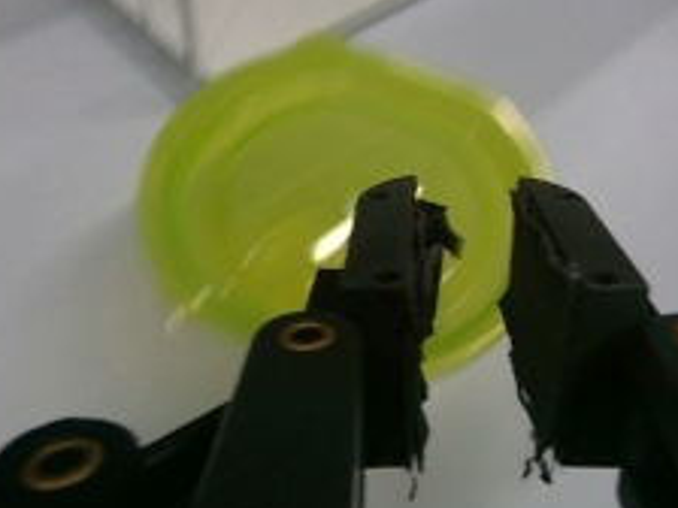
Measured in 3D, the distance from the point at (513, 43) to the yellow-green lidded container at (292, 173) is 6.7 inches.
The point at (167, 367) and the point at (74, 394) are 1.0 inches apart.
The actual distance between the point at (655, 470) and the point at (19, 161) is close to 9.1 inches.
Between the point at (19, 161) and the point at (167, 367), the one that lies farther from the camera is the point at (19, 161).
